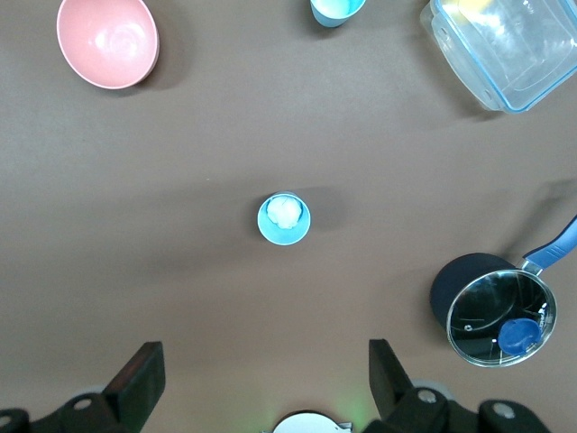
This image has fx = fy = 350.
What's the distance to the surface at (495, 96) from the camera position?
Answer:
Depth: 0.47 m.
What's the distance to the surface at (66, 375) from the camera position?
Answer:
Depth: 0.68 m.
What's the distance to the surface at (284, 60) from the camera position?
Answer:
Depth: 0.53 m.
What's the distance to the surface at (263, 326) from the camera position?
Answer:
Depth: 0.64 m.
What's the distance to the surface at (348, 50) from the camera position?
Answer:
Depth: 0.52 m.
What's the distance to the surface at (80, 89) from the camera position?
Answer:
Depth: 0.54 m.
